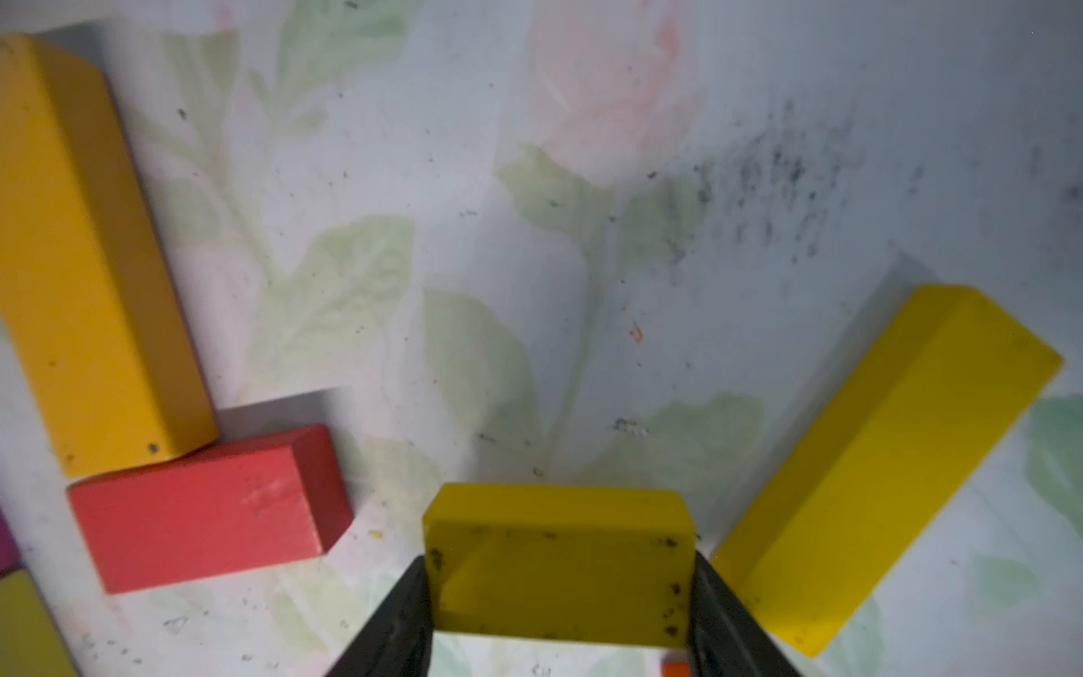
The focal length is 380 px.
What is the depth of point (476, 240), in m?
0.097
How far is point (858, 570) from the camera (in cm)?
9.5
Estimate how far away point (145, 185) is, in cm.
9.8
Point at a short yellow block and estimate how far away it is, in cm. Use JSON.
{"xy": [547, 562], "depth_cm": 8.3}
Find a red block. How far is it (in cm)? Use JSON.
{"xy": [242, 506], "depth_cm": 9.5}
